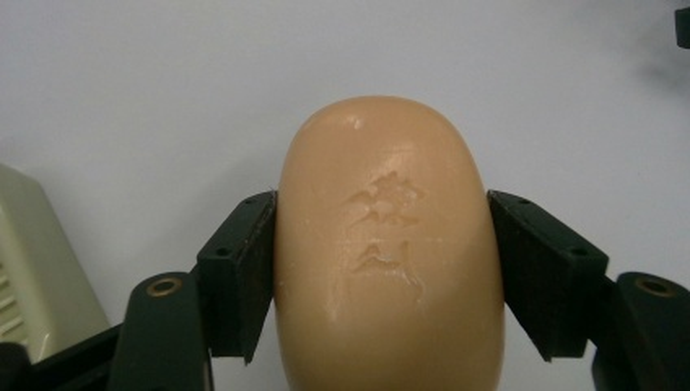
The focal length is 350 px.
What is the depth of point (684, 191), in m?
0.18
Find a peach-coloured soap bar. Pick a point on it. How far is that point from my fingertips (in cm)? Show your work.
Where the fingertips would meet: at (375, 219), depth ≈ 11.4 cm
Peach-coloured soap bar: at (389, 294), depth ≈ 7.2 cm
Forward = object depth − fingertip depth = 7.2 − 11.4 = -4.2 cm
Right of the fingertips ≈ 0.0 cm
Down from the fingertips ≈ 1.3 cm
Distance = √(forward² + right² + down²) = √((-4.2)² + 0.0² + 1.3²) = 4.4 cm
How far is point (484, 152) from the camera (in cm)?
18.6
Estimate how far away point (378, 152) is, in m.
0.08
